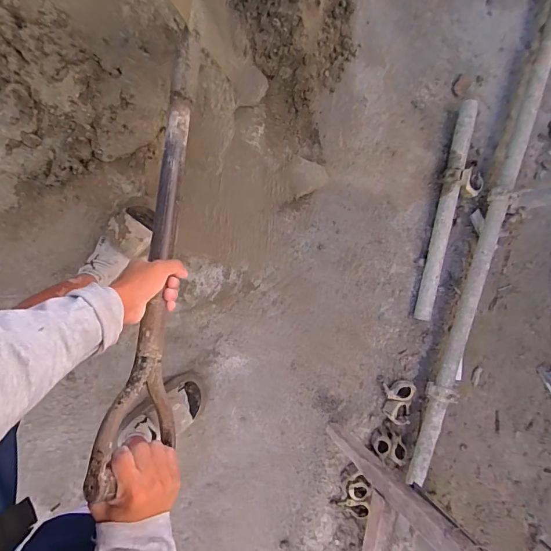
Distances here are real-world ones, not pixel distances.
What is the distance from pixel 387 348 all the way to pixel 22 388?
1003mm

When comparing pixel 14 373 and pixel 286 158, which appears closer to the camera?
pixel 14 373

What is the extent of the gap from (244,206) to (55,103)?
54.2cm

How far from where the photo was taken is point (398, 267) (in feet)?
3.709

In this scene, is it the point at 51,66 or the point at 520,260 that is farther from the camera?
the point at 520,260

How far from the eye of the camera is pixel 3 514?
419 millimetres

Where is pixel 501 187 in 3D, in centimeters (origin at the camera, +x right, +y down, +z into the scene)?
(65.2, -25.3, 105.6)

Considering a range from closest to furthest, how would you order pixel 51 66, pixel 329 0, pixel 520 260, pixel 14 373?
pixel 14 373 < pixel 51 66 < pixel 329 0 < pixel 520 260

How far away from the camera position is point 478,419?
1.189 meters

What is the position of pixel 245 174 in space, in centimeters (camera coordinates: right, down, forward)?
(-8.8, -28.9, 105.5)

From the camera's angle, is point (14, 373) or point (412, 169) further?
point (412, 169)

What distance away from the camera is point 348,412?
112.8 cm

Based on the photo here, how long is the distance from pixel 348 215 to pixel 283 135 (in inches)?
11.83

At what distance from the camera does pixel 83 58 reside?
35.51 inches

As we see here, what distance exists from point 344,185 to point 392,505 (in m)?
0.831

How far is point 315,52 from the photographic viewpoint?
102.3 centimetres

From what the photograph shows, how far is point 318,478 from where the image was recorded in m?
1.124

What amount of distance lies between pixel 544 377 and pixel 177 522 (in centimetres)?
124.9

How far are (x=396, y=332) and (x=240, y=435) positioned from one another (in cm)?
56.6

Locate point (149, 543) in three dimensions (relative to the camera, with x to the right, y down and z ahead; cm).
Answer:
(-14.9, 31.8, 43.4)

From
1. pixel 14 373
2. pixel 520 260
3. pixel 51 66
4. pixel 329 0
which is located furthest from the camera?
pixel 520 260

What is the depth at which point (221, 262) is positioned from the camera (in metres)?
1.057

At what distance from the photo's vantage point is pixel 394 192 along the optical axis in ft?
3.654
